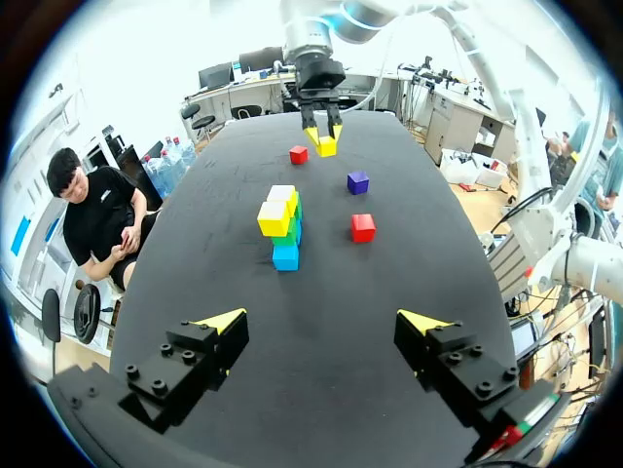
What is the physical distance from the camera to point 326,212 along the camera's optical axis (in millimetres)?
354

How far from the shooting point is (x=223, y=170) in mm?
463

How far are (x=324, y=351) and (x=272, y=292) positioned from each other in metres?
0.105

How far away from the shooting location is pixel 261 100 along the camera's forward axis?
247.0 centimetres

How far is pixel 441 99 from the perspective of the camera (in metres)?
1.400

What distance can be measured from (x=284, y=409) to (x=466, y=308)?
0.278 meters

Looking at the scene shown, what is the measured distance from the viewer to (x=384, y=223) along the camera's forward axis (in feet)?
1.096

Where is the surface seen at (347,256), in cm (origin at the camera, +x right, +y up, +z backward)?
(3.8, -2.7, -29.7)

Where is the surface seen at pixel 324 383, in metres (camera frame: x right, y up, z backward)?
(0.004, -0.166, -0.192)

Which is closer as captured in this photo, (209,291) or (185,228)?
(209,291)

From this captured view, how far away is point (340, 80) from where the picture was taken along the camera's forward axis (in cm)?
27.7

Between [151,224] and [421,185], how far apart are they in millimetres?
1062

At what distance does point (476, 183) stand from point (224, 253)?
7.637ft

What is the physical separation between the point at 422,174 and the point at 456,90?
8.966 ft

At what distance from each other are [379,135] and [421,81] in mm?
2029

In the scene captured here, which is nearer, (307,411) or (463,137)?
(307,411)

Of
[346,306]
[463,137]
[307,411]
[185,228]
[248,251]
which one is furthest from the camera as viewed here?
[463,137]

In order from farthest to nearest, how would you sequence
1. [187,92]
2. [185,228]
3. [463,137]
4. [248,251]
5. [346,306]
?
[187,92] → [463,137] → [185,228] → [248,251] → [346,306]

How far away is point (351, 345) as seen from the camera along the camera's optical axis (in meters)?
0.220

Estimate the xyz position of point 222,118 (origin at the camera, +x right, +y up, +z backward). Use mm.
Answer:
(-1586, 1929, -2613)

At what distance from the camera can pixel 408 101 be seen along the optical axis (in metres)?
2.075

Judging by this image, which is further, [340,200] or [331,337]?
[340,200]

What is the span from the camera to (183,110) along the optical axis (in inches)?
69.71
